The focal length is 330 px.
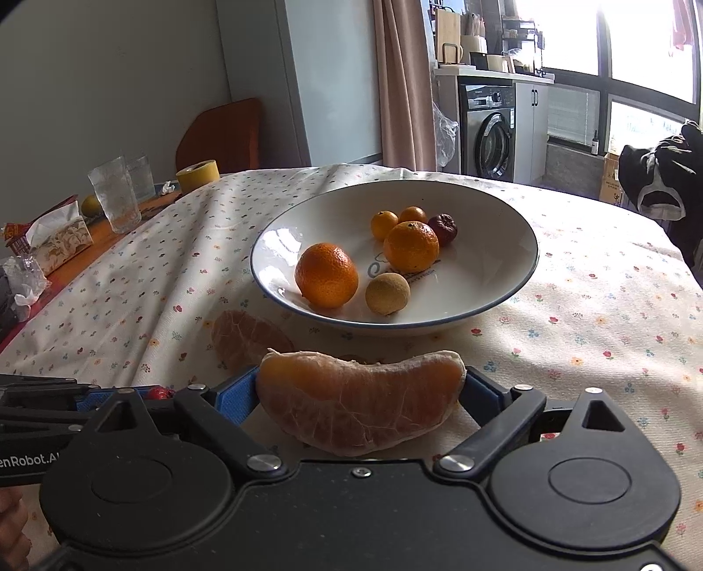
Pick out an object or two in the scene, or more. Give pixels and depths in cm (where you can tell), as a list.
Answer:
- peeled citrus segment [360,407]: 10.9 cm
- yellow tape roll [197,174]: 50.2 cm
- small red fruit [158,393]
- tissue box [62,237]
- tan round fruit [388,293]: 19.5 cm
- white bowl [483,272]: 22.3 cm

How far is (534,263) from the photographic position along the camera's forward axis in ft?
0.580

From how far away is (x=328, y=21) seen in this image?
79.6 cm

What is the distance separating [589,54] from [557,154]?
93.6cm

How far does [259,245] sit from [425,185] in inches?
6.59

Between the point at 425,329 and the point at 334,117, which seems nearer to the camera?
the point at 425,329

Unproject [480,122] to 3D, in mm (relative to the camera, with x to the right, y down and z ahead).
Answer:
(623, -872, 1472)

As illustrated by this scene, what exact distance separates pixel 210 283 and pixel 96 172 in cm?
37.7

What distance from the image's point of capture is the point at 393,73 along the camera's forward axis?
39.48 inches

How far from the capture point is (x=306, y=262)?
0.670 ft

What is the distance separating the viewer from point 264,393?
11.4 cm

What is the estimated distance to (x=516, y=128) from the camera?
173.1cm

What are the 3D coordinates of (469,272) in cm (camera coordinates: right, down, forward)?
(7.9, -1.3, 23.1)

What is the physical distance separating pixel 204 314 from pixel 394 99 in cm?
112.6

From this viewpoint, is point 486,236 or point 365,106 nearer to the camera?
point 486,236

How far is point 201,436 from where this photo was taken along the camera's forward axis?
66 mm

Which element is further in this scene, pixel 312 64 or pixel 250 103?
pixel 250 103

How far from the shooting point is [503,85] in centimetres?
149.9
